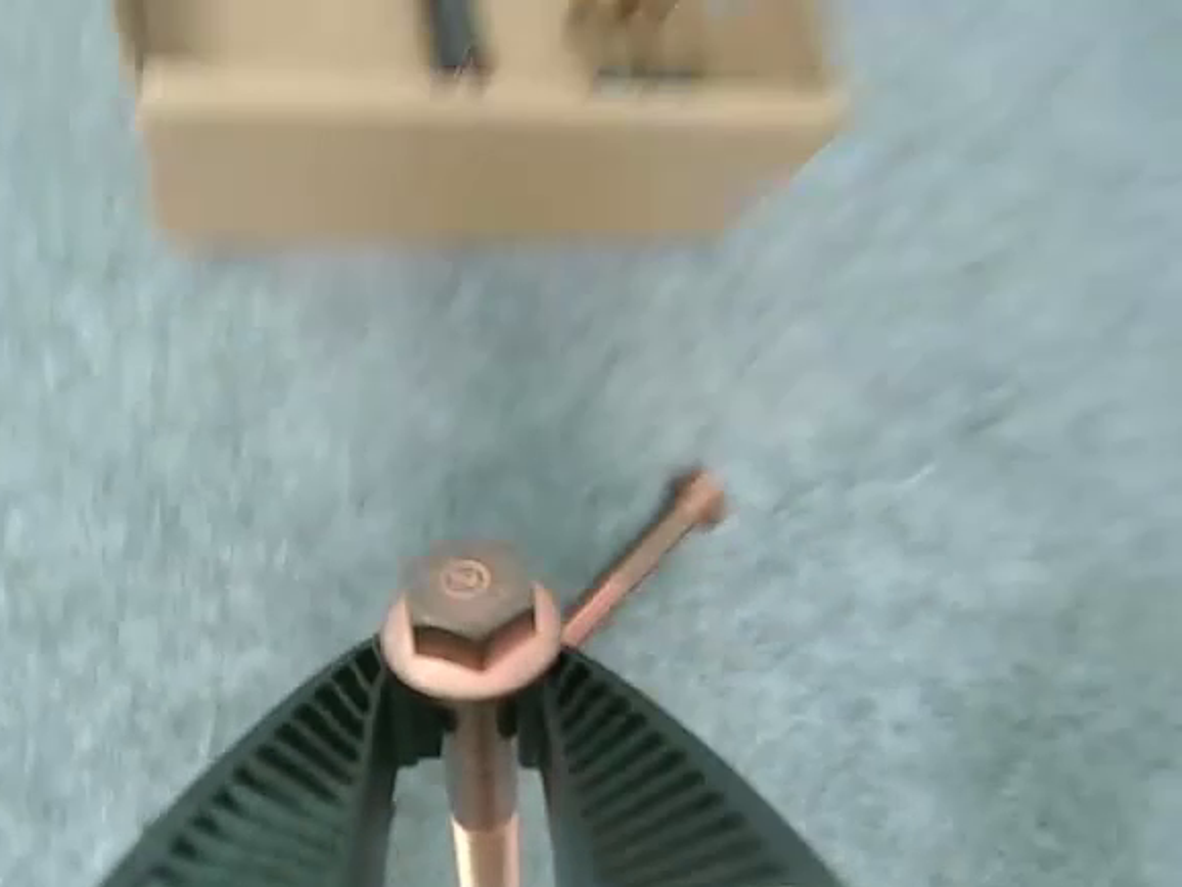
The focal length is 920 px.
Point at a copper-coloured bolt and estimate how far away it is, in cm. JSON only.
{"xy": [471, 632], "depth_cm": 10.7}
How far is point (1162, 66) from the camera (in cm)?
42.2
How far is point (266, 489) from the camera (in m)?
0.260
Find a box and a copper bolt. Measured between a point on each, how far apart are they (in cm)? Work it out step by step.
Box: pixel (297, 121), depth ≈ 21.6 cm
Copper bolt: pixel (698, 505), depth ≈ 28.4 cm
Gap in the image plane ≈ 14.0 cm
Depth gap = 28.4 − 21.6 = 6.8 cm
Straight-line distance = √(gap in the image plane² + depth gap²) = √(14.0² + 6.8²) = 15.6 cm
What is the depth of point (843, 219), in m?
0.343
